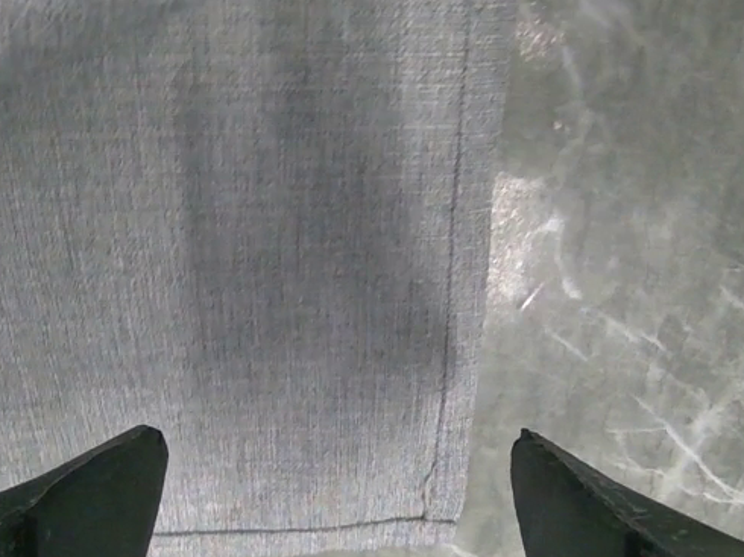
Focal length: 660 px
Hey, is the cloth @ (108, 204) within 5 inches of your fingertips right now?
Yes.
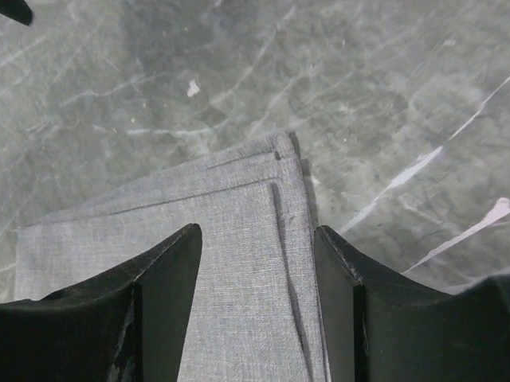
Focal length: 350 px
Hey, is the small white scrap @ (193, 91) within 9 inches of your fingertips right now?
Yes.
